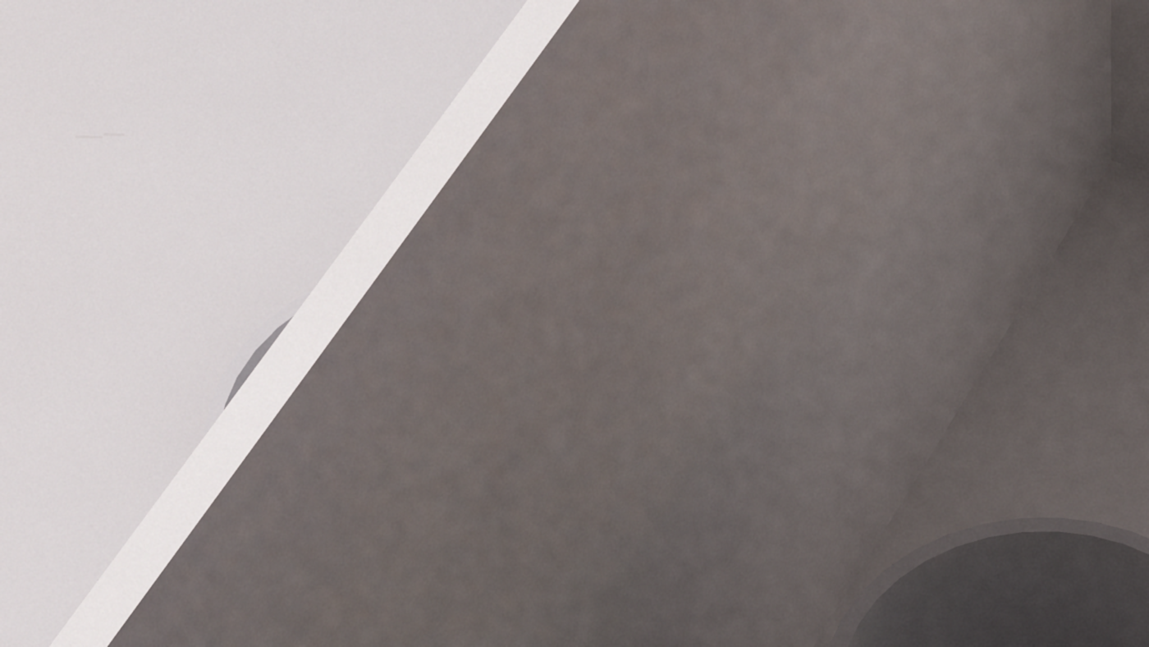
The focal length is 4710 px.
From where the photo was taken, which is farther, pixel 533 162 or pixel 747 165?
pixel 747 165

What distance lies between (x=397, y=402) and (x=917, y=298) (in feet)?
0.715

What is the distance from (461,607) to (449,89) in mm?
288

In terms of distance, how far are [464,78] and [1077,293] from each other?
144 millimetres

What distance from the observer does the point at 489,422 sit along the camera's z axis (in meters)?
0.709

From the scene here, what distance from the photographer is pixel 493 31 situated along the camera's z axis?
1.004 meters

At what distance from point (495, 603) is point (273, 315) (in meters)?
0.205

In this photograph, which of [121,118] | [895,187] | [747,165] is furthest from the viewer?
[121,118]

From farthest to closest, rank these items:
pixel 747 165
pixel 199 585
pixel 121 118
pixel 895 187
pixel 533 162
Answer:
pixel 121 118, pixel 895 187, pixel 747 165, pixel 533 162, pixel 199 585

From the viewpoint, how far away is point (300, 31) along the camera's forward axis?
39.73 inches

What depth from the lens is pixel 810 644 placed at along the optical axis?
88.0 centimetres

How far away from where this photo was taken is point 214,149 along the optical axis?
98.8cm

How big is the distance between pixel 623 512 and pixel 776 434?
63 millimetres

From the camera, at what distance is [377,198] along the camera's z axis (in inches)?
38.34

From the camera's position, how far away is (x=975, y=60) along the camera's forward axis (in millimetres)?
862

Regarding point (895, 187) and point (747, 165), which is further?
point (895, 187)

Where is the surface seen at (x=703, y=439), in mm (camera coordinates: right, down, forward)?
(22, 20, 794)

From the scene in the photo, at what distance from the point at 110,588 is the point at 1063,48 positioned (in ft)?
1.102

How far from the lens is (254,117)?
0.993 m

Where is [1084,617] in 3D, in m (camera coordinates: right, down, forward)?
(0.086, 0.050, 0.794)

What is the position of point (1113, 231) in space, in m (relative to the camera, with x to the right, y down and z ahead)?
(0.108, -0.018, 0.946)

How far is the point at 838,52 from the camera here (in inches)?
31.32
